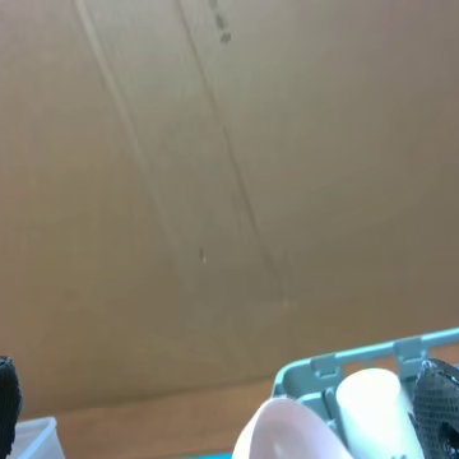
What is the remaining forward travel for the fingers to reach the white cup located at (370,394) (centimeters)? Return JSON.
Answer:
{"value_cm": 19.8}
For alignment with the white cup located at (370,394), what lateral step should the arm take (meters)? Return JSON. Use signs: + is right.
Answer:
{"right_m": 0.135}
